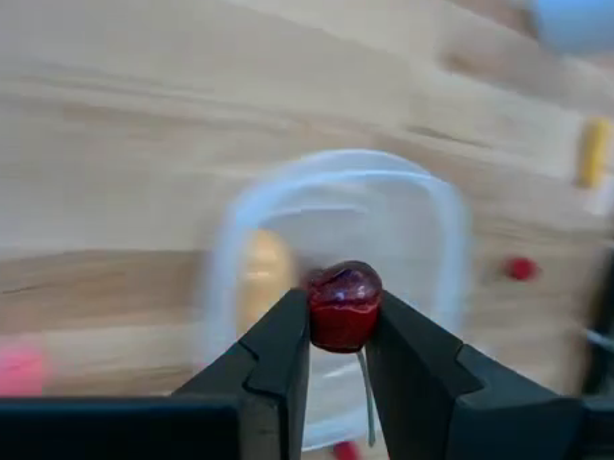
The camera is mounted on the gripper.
### Estimate the distance from the camera to pixel (x=100, y=92). Answer in cm.
20.7cm

### Would pixel (x=33, y=135) be farther from the viewpoint than pixel (x=450, y=201)? (yes/no)
No

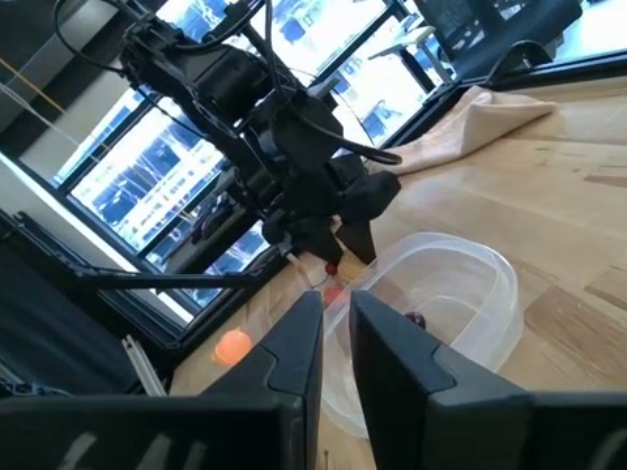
### Estimate the distance from the camera to pixel (x=615, y=405). Answer in cm.
3.5cm

### Would pixel (x=589, y=383) be farther from the viewpoint than pixel (x=576, y=287)? (yes/no)
No

